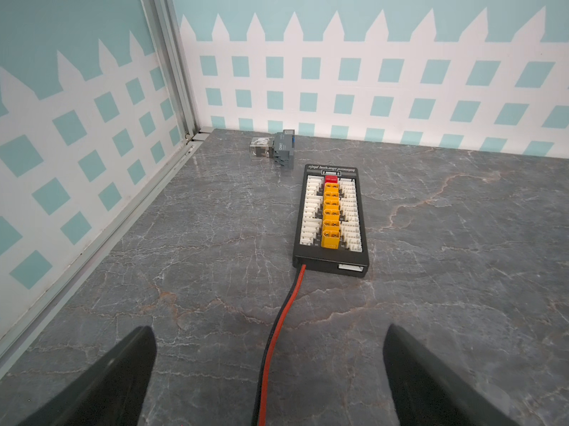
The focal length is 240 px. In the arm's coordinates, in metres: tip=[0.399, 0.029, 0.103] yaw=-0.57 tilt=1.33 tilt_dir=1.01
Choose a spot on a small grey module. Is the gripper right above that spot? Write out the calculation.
Small grey module: pixel (281, 149)
Spot straight below the gripper: (269, 404)
Offset right in the picture ≈ 0.020 m
Offset up in the picture ≈ 0.266 m
Picture right, in the arm's axes = (cos(yaw), sin(yaw)) = (cos(-0.57), sin(-0.57)) = (0.842, -0.540)
Picture up, in the arm's axes = (-sin(yaw), cos(yaw)) = (0.540, 0.842)
Move = offset right × picture right + offset up × picture up = 0.020 × (0.842, -0.540) + 0.266 × (0.540, 0.842) = (0.160, 0.213) m
Target = tip + move = (0.399, 0.029) + (0.160, 0.213) = (0.559, 0.242) m
Length of the move = √(0.160² + 0.213²) = 0.266 m
Lined up (within 0.02 m)? 0.266 ≥ 0.02, so no
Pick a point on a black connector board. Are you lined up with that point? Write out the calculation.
Black connector board: pixel (330, 217)
Spot straight below the gripper: (269, 404)
Offset right in the picture ≈ 0.062 m
Offset up in the picture ≈ 0.133 m
Picture right, in the arm's axes = (cos(yaw), sin(yaw)) = (cos(-0.57), sin(-0.57)) = (0.842, -0.540)
Picture up, in the arm's axes = (-sin(yaw), cos(yaw)) = (0.540, 0.842)
Move = offset right × picture right + offset up × picture up = 0.062 × (0.842, -0.540) + 0.133 × (0.540, 0.842) = (0.124, 0.079) m
Target = tip + move = (0.399, 0.029) + (0.124, 0.079) = (0.523, 0.108) m
Length of the move = √(0.124² + 0.079²) = 0.147 m
Lined up (within 0.02 m)? 0.147 ≥ 0.02, so no
